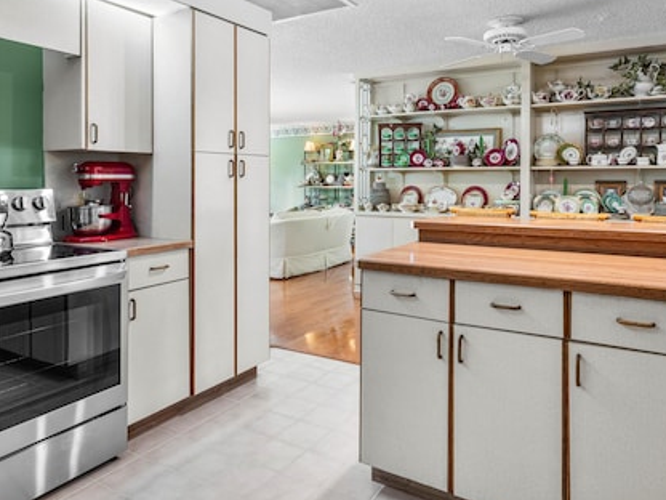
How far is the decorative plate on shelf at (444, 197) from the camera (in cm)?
530.5
